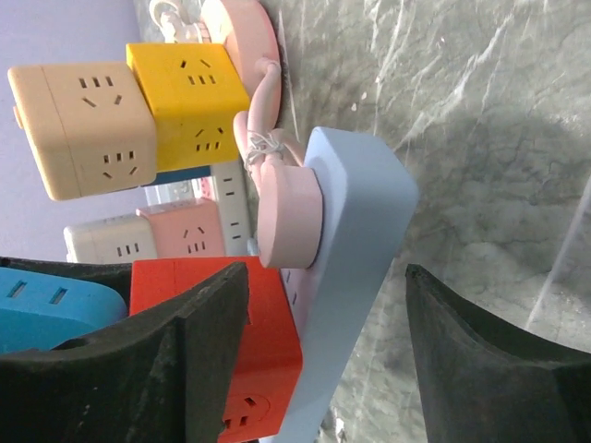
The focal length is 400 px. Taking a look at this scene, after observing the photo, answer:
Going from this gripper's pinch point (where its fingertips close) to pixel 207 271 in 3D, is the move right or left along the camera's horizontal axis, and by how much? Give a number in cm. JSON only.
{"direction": "left", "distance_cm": 4.7}

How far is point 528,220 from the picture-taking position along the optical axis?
0.133 metres

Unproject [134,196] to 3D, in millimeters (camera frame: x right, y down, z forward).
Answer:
(-279, -45, 737)

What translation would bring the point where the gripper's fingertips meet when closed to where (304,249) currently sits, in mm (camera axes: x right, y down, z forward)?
(-9, -9, -16)

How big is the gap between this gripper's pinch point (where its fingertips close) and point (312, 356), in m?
0.036

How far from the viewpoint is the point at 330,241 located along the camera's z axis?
127 millimetres

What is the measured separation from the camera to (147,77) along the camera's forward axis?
244 millimetres

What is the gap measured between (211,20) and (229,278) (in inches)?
9.20

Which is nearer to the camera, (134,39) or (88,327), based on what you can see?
(88,327)

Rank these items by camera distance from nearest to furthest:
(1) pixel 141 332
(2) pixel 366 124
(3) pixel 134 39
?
(1) pixel 141 332 < (2) pixel 366 124 < (3) pixel 134 39

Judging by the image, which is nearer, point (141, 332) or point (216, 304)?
point (141, 332)

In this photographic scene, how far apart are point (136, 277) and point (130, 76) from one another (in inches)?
5.56

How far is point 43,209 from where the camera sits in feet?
2.239

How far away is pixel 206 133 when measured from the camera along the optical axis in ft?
0.849

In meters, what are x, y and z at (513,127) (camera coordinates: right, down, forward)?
(0.076, -0.033, 0.131)

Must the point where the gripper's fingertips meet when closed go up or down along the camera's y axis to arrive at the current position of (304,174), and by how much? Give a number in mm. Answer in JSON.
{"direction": "up", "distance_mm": 33}

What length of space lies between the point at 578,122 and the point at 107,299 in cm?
16.8

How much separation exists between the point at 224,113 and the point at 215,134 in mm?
15

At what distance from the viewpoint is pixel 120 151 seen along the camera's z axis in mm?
235

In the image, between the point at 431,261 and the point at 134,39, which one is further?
the point at 134,39

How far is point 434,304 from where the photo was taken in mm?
96

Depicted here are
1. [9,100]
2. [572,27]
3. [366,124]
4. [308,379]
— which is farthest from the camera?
[9,100]

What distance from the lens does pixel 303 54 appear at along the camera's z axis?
9.67 inches

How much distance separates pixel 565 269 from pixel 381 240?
63 millimetres

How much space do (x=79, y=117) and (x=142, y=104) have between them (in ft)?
0.108

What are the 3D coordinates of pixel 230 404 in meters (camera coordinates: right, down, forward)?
(-0.023, 0.066, 0.148)

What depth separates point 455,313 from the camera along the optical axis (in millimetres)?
89
